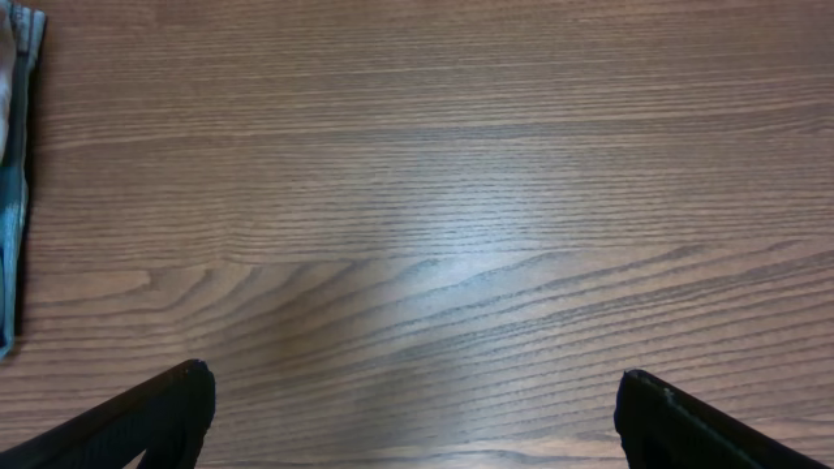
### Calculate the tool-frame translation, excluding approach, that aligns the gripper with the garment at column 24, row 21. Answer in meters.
left by 0.260 m / up by 0.077 m

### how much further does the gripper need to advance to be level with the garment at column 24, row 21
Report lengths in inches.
9.5 in

